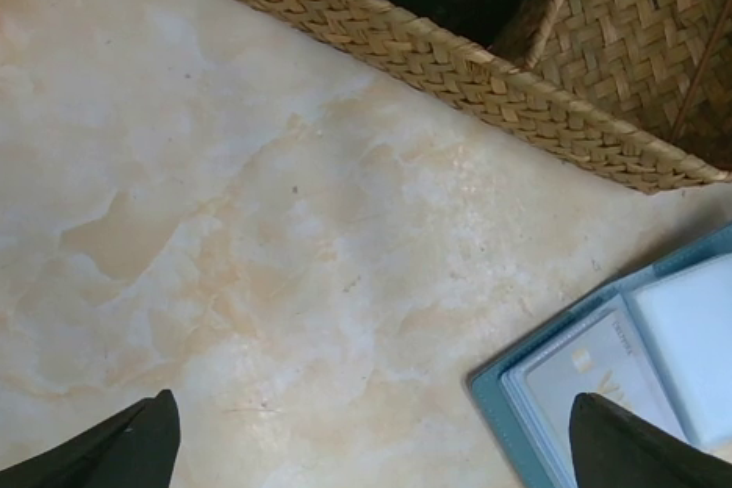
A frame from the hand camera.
(1) how far is the hand from the brown woven divided tray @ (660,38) at the finger tips
1. 23.6 centimeters
2. 77.9 centimeters
3. 42.9 centimeters
4. 13.0 centimeters
Solution: 1. 23.6 centimeters
